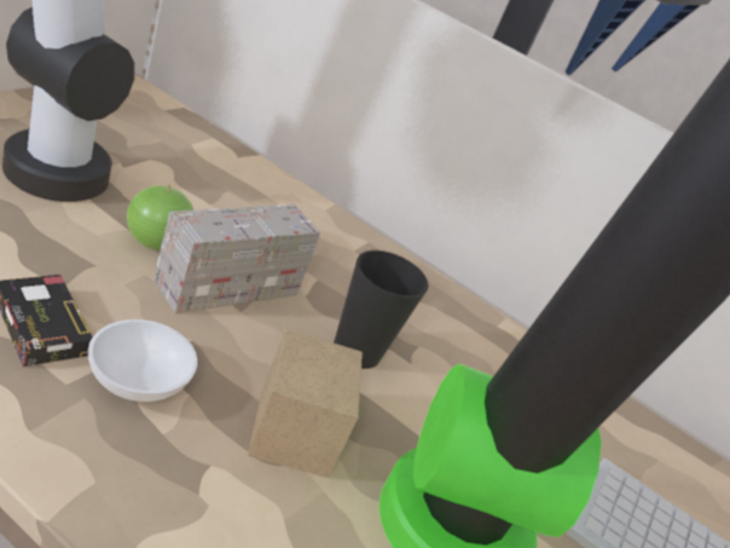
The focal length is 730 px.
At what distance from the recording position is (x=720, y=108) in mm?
376

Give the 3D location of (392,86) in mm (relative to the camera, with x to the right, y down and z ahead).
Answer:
(38, -263, 1035)

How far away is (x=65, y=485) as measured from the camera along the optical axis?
56.5 cm

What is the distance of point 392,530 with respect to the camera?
2.043ft

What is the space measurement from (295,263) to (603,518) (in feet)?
1.372

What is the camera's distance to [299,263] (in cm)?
83.9

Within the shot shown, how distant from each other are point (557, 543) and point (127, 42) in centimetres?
96.2

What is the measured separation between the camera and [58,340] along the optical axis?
0.653 m

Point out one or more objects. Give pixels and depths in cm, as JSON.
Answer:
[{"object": "bowl", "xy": [142, 359], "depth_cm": 69.6}, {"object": "box", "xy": [307, 404], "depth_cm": 61.5}, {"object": "cup", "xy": [376, 306], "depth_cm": 74.9}]

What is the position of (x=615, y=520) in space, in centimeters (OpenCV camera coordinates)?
(24.8, 24.4, 72.8)

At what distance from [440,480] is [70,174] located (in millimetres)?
564

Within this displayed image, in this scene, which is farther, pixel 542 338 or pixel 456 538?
pixel 456 538

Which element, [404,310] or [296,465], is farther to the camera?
[404,310]

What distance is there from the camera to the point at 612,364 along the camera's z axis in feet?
1.535

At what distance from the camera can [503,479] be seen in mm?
560

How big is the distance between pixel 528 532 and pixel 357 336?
25.9 centimetres

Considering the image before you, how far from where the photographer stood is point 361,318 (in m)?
0.765

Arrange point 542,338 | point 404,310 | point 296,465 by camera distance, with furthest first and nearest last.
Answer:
point 404,310 → point 296,465 → point 542,338
